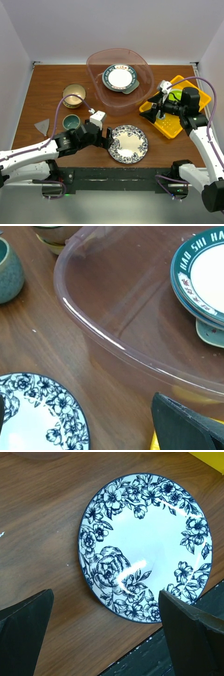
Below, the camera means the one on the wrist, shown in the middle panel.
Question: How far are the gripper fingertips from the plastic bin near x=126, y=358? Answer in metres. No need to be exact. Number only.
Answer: 0.11

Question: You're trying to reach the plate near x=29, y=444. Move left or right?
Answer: left

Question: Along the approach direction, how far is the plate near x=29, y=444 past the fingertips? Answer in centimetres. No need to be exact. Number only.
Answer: 7

